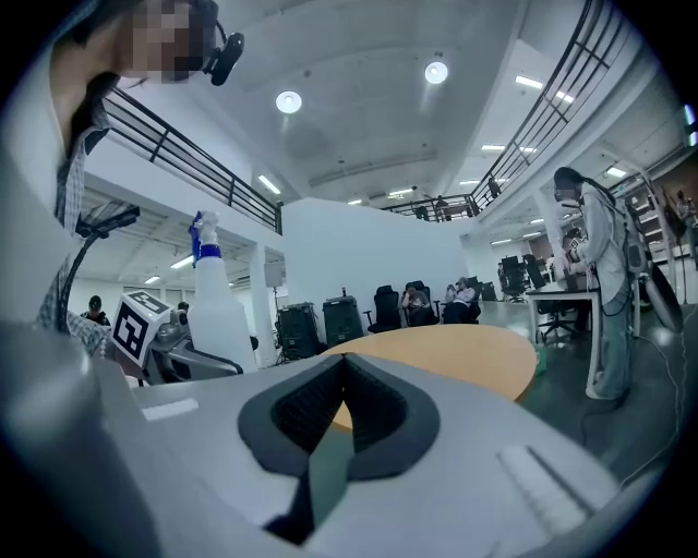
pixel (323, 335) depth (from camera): 2.9 m.
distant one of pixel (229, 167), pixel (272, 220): Pixel (272, 220).
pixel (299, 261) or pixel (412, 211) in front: Pixel (299, 261).
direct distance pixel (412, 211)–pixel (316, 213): 3.0 m.
